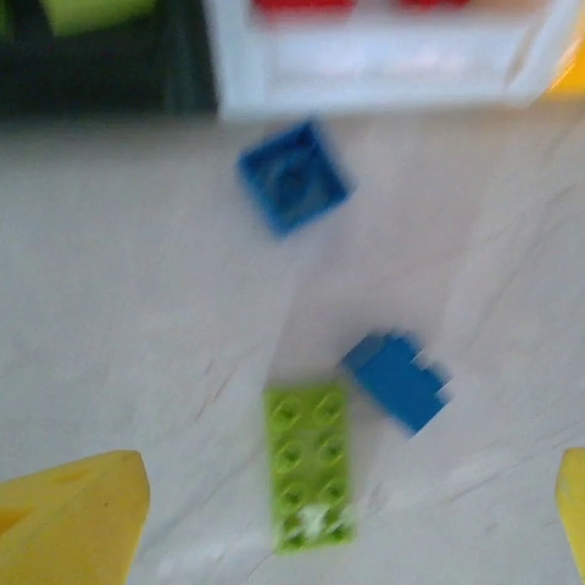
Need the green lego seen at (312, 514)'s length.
6.2 centimeters
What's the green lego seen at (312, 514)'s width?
2.9 centimeters
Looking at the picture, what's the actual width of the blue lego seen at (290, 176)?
3.1 centimeters
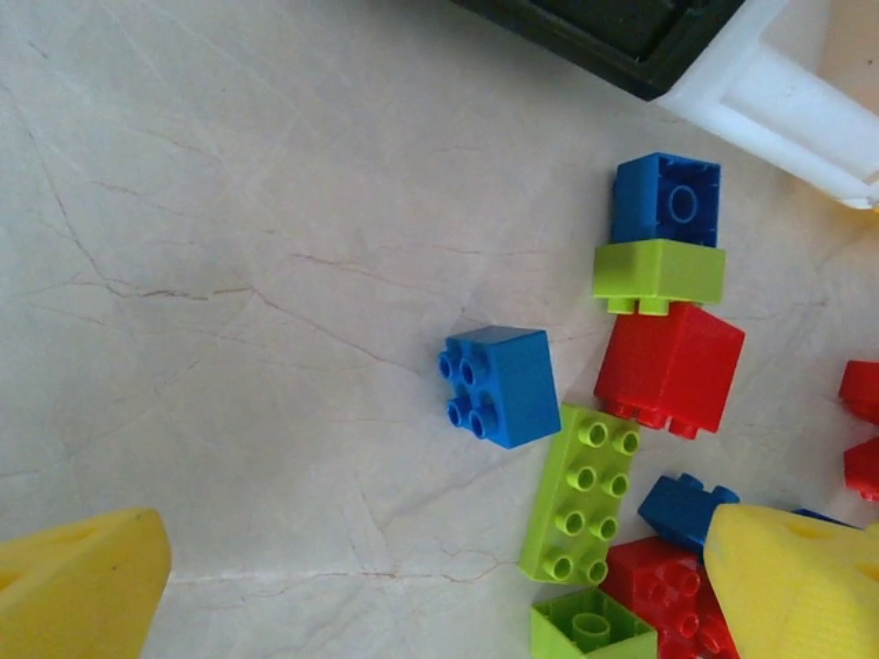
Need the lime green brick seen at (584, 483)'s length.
6.1 centimeters
